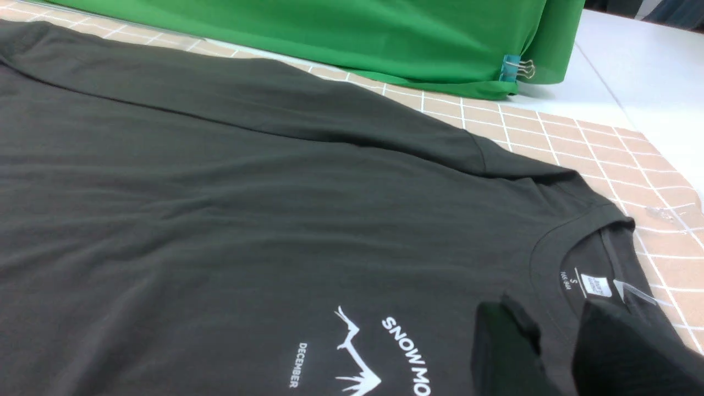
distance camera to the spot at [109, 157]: 40.7 cm
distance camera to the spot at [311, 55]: 63.5 cm
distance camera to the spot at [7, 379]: 24.3 cm
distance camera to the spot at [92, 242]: 32.8 cm
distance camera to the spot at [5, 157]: 38.4 cm
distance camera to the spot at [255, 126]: 48.0 cm
